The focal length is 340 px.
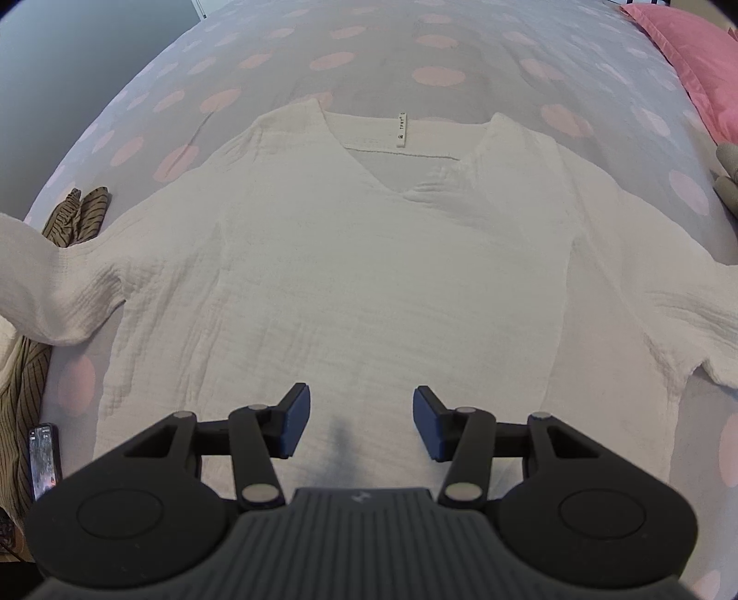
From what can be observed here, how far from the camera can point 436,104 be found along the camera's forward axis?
357 millimetres

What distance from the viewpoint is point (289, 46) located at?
19.94 inches

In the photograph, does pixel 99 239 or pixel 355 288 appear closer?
pixel 355 288

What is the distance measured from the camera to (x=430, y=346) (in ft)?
0.76

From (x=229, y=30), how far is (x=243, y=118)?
0.63m

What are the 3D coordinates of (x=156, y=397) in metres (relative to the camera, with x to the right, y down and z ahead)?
(-0.171, 0.071, 0.242)

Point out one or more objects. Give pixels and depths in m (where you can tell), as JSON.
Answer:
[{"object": "white V-neck blouse", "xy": [346, 277], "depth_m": 0.264}, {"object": "brown striped garment", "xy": [79, 213], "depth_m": 0.348}, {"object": "pink pillow", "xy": [697, 56]}, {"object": "phone", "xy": [44, 457]}]

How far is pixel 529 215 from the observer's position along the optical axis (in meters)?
0.27

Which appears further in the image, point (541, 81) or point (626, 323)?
point (541, 81)

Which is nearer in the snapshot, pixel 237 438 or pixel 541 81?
pixel 237 438

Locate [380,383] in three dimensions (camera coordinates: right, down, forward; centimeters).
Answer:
(1.0, 4.8, 22.4)

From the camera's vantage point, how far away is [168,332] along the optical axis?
0.27 metres

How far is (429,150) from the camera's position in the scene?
1.047ft

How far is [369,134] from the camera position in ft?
1.12

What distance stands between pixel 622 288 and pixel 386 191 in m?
0.23

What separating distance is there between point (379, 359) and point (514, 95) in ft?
1.25

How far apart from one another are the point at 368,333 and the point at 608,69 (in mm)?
649

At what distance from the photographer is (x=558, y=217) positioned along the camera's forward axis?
0.27 meters
